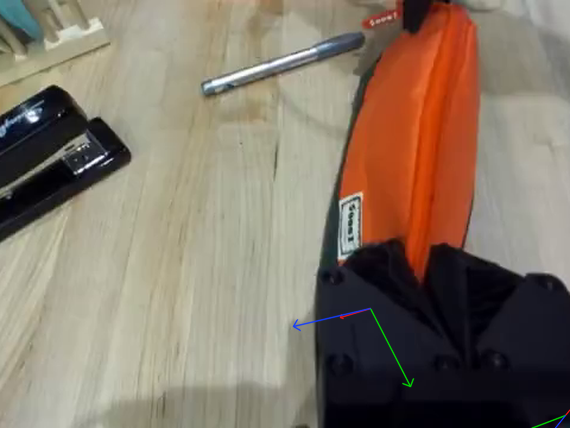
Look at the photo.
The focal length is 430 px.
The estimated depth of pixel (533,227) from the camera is 293 millimetres.
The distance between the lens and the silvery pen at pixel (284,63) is 349 millimetres.
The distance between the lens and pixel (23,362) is 257 millimetres.
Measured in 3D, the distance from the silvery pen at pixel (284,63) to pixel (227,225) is 144 millimetres.
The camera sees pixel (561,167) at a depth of 315 millimetres.
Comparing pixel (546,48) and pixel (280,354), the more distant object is pixel (546,48).
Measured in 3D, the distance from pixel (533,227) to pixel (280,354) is 194 millimetres.
